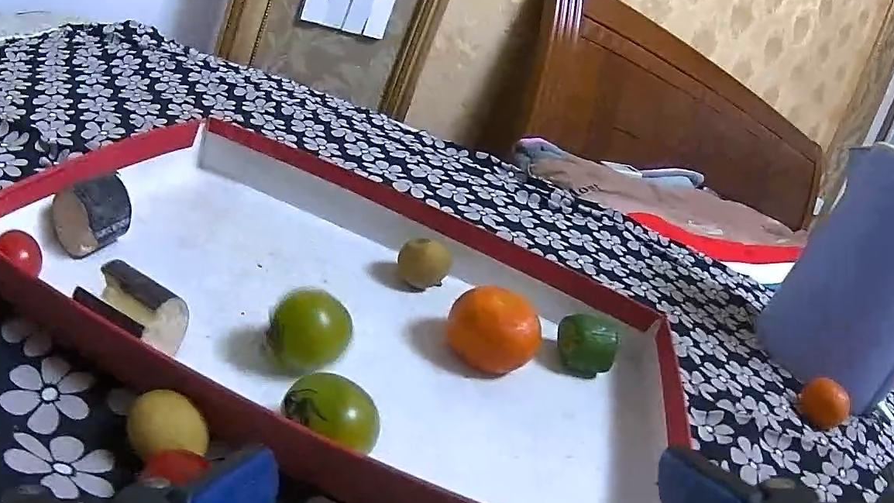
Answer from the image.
Would a 7.2 cm slot accommodate the small orange fruit at (491, 325) widthwise?
yes
From where this photo was taken, how far away is the round yellow fruit at (164, 420)? Give it in centimeters.
approx. 15.8 cm
Distance of the small orange fruit at (491, 325) relative to the round yellow fruit at (164, 420)? Give it in centimeters.
approx. 15.0 cm
